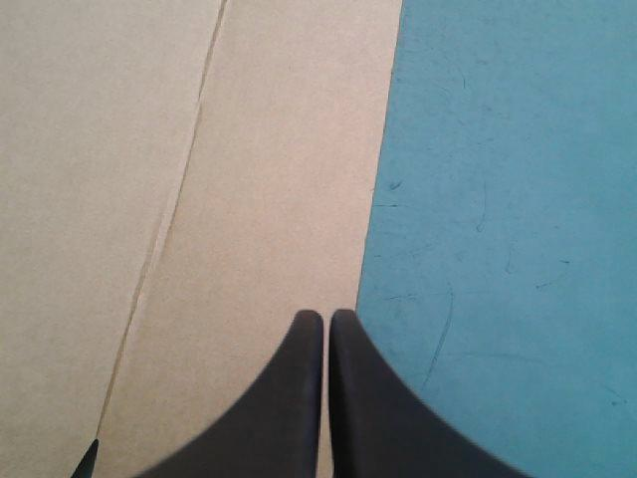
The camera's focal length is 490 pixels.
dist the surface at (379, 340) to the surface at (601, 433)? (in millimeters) 97mm.
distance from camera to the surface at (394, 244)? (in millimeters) 238mm.
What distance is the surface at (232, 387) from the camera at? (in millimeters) 210mm.
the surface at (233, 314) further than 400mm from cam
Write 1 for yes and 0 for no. 0
